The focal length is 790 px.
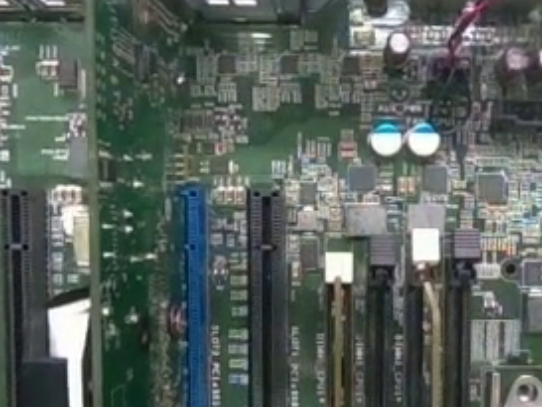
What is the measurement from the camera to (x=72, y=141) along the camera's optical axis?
212 millimetres

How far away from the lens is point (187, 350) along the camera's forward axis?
0.195 m

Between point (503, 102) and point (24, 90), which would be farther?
point (24, 90)

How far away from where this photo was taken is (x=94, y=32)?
13.8 centimetres

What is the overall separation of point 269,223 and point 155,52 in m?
0.051

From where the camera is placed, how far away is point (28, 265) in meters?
0.204

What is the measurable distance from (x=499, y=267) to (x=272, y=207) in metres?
0.061

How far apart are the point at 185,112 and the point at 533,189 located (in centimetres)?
9.2

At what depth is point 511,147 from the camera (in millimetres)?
200

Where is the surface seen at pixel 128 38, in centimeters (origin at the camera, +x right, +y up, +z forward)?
(-2.6, 3.0, 15.4)

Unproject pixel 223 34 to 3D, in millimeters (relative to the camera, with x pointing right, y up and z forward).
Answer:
(-11, 43, 209)

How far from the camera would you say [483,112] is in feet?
0.660

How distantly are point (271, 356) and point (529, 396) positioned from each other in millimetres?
69

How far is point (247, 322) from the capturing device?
206 millimetres

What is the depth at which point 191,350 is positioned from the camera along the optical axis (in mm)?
199

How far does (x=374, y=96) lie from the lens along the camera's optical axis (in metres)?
0.205

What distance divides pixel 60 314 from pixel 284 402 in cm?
7.4

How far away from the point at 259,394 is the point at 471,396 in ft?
0.182

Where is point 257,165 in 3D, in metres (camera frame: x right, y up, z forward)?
(-0.003, 0.009, 0.207)
